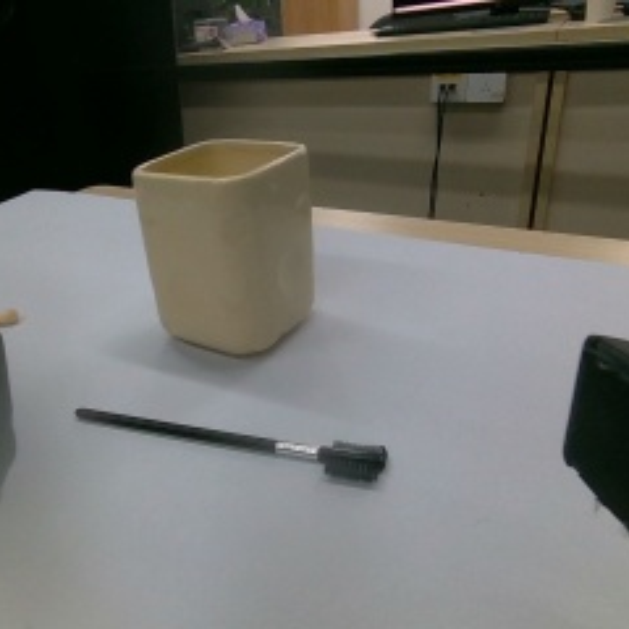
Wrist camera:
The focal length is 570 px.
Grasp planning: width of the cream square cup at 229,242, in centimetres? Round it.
10 centimetres
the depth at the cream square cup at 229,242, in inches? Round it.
12 inches
